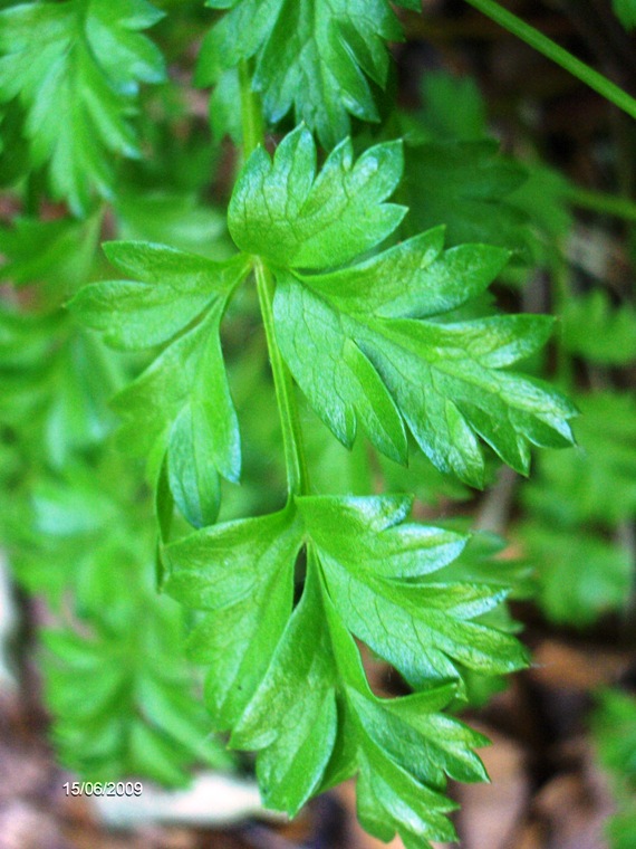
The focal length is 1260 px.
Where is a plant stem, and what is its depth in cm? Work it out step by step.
Position in the image: (266, 311)
Edges: (242, 63), (296, 492)
Size in the image = √((296 − 242)² + (492 − 63)²) = 432 px
True size ≈ 5.4 cm
Depth = focal length × true size / size in the image = 1260 × 5.4 / 432 = 15.8 cm
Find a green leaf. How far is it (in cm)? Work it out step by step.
Position in the image: (376, 312)
Edges: (252, 158), (527, 469)
Size in the image = √((527 − 252)² + (469 − 158)²) = 415 px
True size ≈ 4.9 cm
Depth = focal length × true size / size in the image = 1260 × 4.9 / 415 = 14.9 cm
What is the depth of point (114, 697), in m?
0.231
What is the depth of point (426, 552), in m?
0.149
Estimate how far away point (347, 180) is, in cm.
14.9
